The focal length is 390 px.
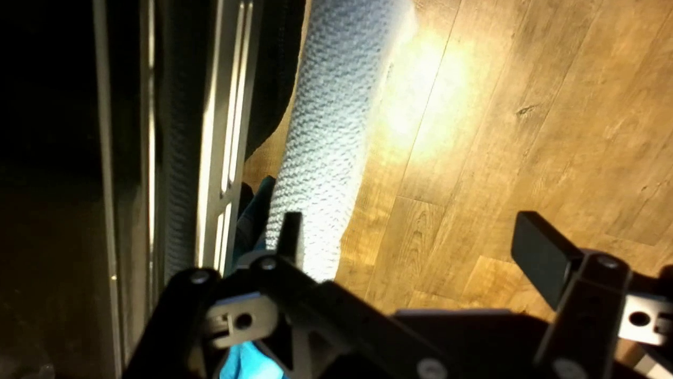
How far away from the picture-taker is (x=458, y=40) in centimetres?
95.1

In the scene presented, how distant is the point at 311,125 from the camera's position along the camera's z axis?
7.58 inches

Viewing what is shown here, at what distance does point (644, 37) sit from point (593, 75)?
0.402 feet

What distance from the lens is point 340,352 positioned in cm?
8.1

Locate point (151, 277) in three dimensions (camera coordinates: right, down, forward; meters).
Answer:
(-0.079, 0.037, 0.166)

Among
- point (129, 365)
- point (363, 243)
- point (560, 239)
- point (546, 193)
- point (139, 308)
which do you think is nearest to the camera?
point (129, 365)

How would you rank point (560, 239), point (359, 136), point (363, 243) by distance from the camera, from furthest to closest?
point (363, 243) > point (359, 136) > point (560, 239)

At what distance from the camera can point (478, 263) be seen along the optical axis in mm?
1231

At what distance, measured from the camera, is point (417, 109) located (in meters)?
1.04

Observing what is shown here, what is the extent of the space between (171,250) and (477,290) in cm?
126.5

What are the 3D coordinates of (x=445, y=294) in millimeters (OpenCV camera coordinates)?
(364, 353, 1299)

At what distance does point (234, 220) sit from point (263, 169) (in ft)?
2.84

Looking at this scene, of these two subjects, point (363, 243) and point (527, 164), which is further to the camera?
point (363, 243)

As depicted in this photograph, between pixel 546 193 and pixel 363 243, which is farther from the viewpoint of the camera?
pixel 363 243

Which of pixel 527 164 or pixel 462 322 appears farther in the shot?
pixel 527 164

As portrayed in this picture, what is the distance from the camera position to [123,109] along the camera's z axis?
13.1 cm

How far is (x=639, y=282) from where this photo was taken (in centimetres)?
11.3

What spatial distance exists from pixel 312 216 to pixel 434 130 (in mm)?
907

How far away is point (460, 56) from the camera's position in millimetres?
966

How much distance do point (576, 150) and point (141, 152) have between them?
114.7 centimetres

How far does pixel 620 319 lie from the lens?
86mm

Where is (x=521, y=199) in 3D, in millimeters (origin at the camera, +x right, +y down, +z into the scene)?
(531, 30, 1116)

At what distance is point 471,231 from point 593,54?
55.3 cm
